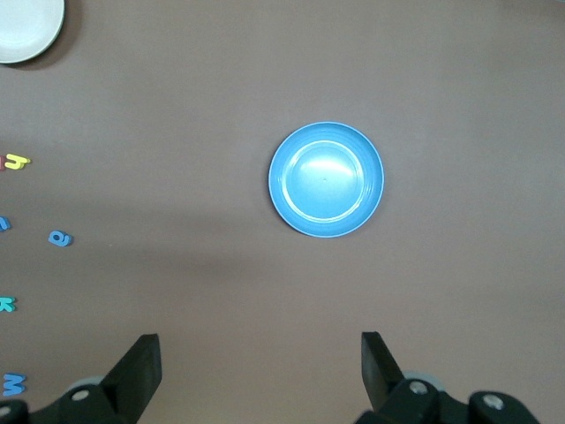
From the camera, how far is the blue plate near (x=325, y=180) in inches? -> Approximately 23.6 inches.
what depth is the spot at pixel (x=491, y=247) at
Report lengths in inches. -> Approximately 24.8 inches.
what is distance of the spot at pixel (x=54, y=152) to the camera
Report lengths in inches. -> Approximately 22.9 inches.
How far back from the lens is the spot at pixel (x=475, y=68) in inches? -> Approximately 23.5 inches.
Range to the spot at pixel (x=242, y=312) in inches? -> Approximately 24.6 inches.
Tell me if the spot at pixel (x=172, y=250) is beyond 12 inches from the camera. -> Yep.
